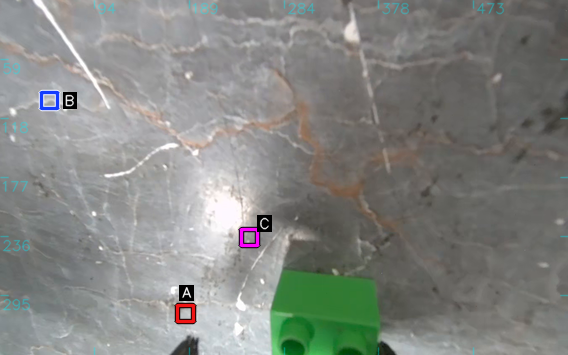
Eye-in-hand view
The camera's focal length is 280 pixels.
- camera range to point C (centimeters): 10
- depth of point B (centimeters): 10
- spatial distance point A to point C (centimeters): 5
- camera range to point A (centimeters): 12
